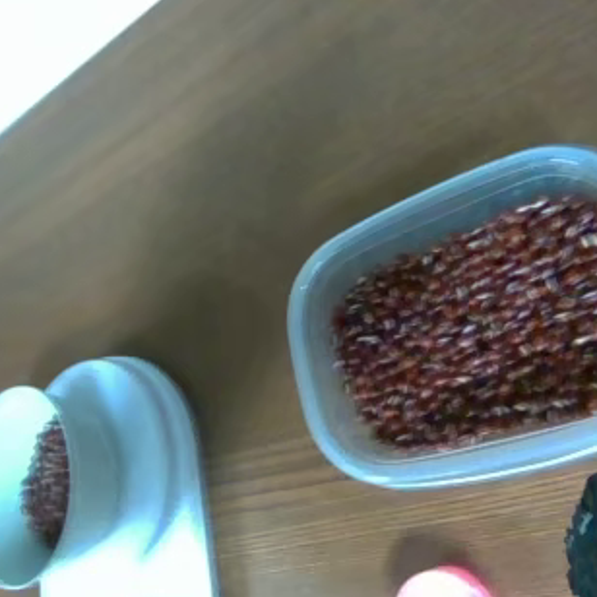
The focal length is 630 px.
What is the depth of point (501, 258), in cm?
27.9
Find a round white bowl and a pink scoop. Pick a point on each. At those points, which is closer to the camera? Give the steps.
Round white bowl: at (14, 559), depth ≈ 40.0 cm
Pink scoop: at (444, 594), depth ≈ 30.4 cm
Comparison: 30.4 < 40.0
Closer to the camera: pink scoop
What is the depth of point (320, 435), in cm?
28.1
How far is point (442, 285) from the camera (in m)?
0.29
